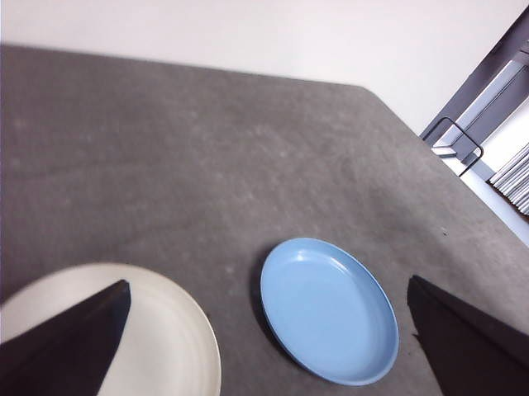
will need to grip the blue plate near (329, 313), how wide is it 196 millimeters
